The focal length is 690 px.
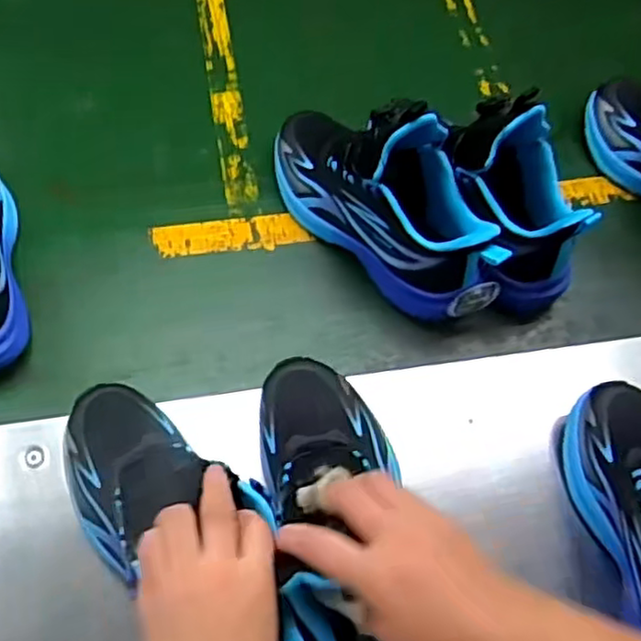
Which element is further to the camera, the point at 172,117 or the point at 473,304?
the point at 172,117

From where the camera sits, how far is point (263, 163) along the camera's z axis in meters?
0.69

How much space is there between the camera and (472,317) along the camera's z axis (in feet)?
2.11

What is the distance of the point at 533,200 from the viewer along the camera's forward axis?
621mm

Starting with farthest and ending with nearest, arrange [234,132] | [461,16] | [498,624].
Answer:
1. [461,16]
2. [234,132]
3. [498,624]

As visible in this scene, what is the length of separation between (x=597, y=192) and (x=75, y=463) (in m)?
0.55

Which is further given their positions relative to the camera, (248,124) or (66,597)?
(248,124)

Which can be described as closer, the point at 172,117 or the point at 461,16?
the point at 172,117

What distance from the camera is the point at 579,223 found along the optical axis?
53.9 centimetres

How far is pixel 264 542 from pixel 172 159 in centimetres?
45.6

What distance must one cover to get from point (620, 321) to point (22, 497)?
0.53 meters

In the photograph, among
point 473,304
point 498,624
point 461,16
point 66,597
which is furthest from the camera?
point 461,16

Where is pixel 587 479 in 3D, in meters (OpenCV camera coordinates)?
(0.198, 0.119, 0.528)

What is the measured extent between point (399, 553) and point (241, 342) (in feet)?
0.96

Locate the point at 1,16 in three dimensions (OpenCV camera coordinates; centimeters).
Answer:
(-46.5, -44.3, 97.0)

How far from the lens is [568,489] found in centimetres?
55.1

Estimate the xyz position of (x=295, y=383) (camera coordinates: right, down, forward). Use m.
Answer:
(-0.019, 0.046, 0.499)

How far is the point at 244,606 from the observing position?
35.4 cm

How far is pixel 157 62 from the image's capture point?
2.503 feet

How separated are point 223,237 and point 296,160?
100 mm

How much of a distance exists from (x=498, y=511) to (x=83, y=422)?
322 millimetres

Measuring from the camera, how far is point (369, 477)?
39.3 cm

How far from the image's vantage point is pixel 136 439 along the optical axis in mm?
476
